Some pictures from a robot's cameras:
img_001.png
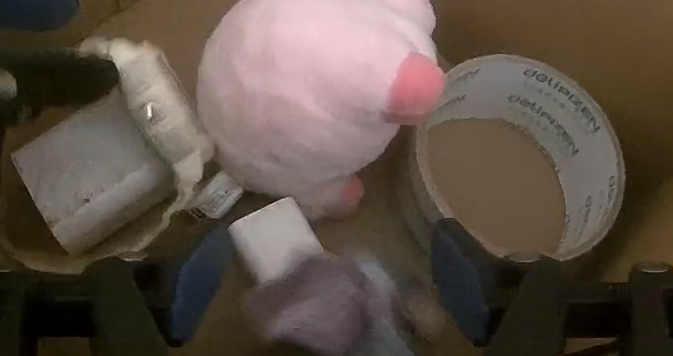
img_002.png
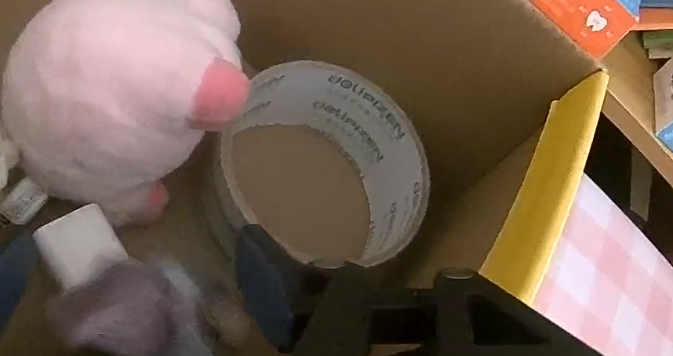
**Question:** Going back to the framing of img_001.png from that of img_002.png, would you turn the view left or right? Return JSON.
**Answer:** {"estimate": "left"}

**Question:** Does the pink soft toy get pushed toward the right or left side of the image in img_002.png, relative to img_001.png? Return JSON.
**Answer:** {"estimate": "left"}

